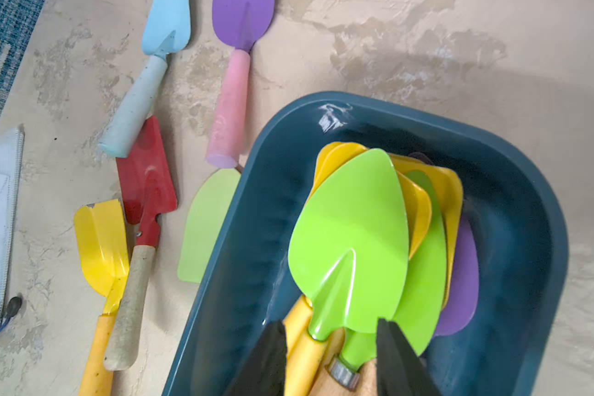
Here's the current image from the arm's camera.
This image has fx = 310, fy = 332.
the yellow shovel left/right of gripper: Left.
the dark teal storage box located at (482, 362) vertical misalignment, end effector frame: Down 7.9 centimeters.
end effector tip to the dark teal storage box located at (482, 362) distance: 12.4 centimeters.
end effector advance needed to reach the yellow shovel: 18.2 centimeters.
